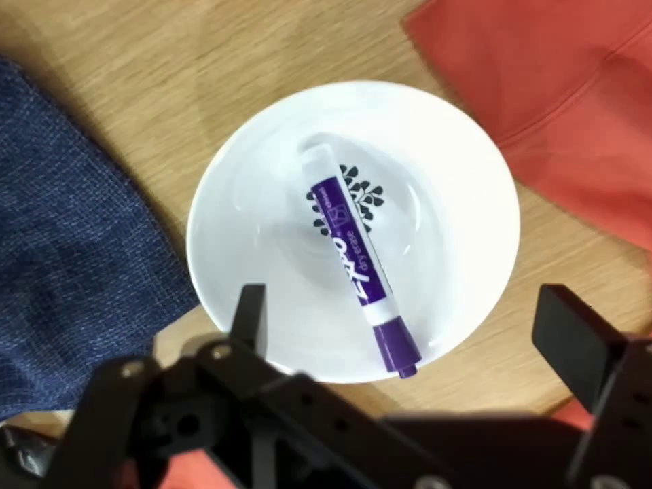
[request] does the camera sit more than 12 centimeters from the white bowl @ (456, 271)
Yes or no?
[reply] yes
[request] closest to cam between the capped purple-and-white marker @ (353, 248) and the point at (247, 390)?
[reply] point at (247, 390)
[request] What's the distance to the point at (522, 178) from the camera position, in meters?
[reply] 0.274
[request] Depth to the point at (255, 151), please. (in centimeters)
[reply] 22.6
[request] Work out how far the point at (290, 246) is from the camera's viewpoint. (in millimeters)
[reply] 284
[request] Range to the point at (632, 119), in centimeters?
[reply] 24.0
